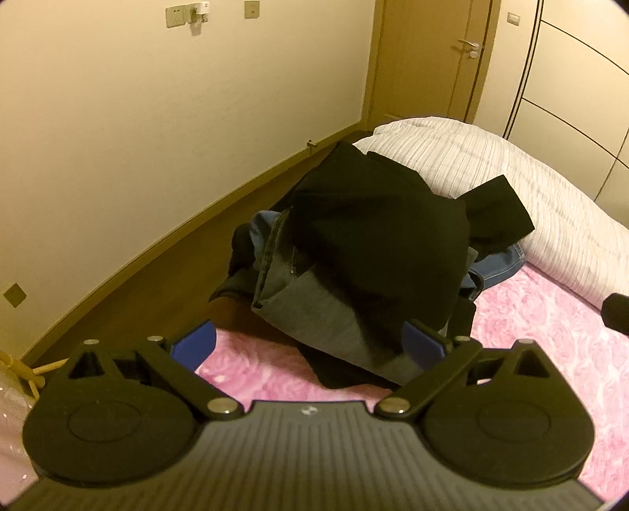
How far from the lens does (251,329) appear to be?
0.46 metres

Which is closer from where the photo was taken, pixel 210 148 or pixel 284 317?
pixel 284 317

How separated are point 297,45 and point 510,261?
1.42 meters

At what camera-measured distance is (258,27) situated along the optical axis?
1.01 m

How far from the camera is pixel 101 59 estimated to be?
0.62 meters

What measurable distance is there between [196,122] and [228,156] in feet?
0.92

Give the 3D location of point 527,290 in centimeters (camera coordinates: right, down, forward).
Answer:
(59.6, 9.0, 63.7)

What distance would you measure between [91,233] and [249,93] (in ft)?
3.19

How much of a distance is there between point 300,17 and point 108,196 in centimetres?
126.6

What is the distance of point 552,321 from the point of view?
56.9cm

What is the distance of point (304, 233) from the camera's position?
0.38 metres

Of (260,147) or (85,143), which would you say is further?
(260,147)

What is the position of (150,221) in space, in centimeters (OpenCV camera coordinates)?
(-75.0, -17.1, 121.7)

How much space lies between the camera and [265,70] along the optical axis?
121.6 cm

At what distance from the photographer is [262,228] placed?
44.7cm

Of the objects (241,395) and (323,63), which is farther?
(323,63)

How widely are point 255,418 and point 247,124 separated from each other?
151.1 centimetres

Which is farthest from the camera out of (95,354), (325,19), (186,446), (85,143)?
(325,19)

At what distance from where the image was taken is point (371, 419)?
0.06 m

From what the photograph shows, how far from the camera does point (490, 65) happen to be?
1.53 m

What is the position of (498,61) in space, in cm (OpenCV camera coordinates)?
(140.8, -147.2, 147.4)

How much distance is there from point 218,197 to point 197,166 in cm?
25.0

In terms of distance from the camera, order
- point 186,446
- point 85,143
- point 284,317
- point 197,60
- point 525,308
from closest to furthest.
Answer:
point 186,446 < point 284,317 < point 525,308 < point 85,143 < point 197,60
